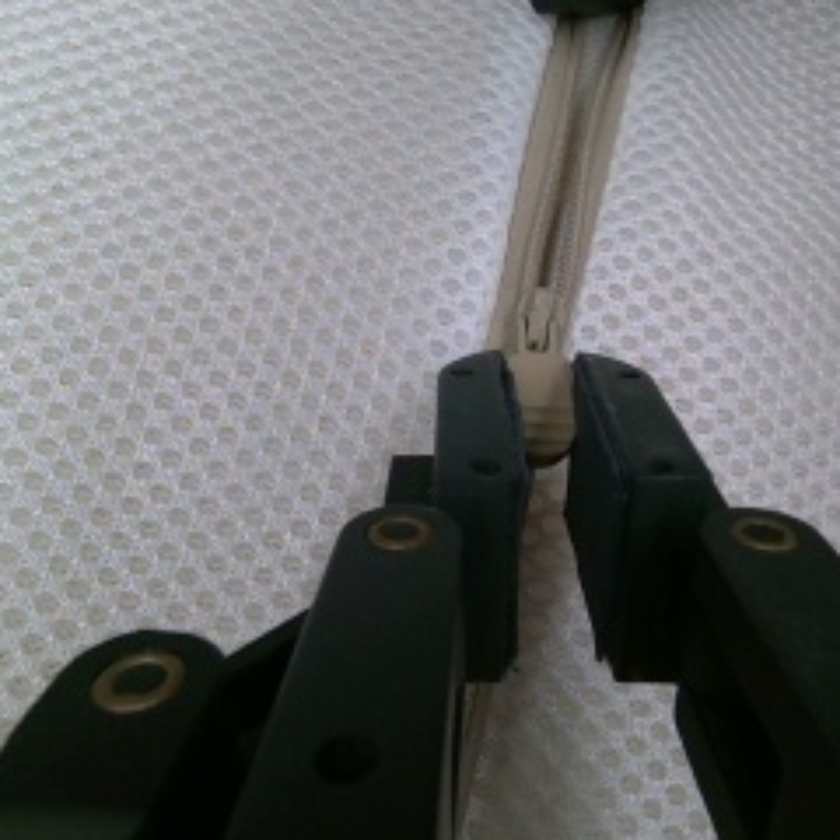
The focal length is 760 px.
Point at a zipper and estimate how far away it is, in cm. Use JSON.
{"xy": [586, 75], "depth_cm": 14.3}
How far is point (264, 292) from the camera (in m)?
0.124
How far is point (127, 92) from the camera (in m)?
0.131
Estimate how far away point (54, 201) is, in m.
0.124
